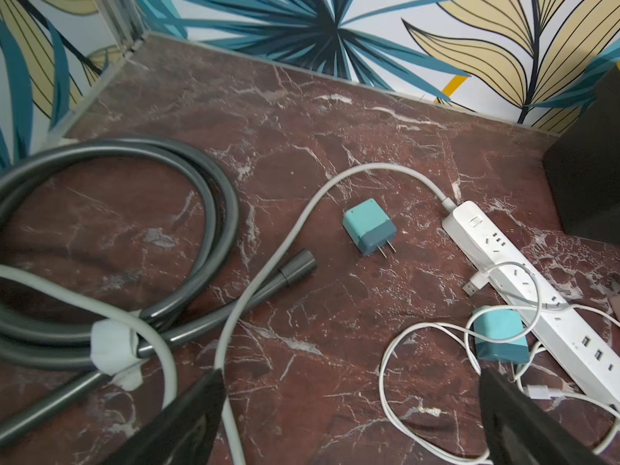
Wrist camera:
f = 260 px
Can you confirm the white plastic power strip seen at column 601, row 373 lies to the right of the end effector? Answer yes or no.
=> Yes.
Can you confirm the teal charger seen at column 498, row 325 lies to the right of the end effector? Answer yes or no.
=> Yes.
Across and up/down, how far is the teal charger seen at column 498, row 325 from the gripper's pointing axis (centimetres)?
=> The sideways and vertical offset from the gripper's axis to the teal charger seen at column 498, row 325 is 14.3 cm to the right and 9.8 cm down.
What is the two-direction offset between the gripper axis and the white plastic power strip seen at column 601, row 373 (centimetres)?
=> To center the white plastic power strip seen at column 601, row 373 on the tool axis, the gripper moves 23.6 cm to the right and 13.1 cm down.
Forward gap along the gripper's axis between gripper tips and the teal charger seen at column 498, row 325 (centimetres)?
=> Roughly 12.1 cm ahead of the tips.
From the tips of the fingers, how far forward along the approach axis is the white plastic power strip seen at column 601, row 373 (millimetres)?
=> The white plastic power strip seen at column 601, row 373 is 97 mm ahead.
